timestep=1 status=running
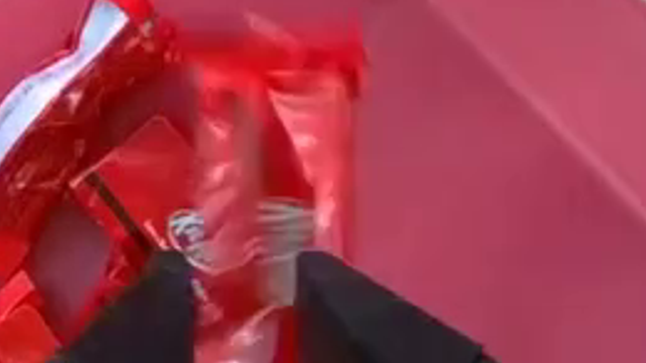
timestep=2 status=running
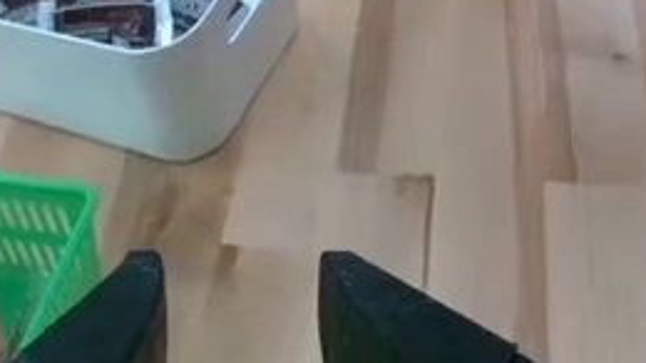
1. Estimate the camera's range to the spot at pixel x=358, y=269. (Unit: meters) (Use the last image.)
0.102 m
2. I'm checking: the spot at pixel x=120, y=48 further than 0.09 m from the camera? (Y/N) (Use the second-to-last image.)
Y
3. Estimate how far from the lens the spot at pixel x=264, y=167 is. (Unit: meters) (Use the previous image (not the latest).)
0.167 m
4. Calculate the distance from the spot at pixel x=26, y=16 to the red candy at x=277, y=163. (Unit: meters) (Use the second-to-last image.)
0.100 m
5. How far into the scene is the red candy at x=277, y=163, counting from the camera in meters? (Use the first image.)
0.167 m
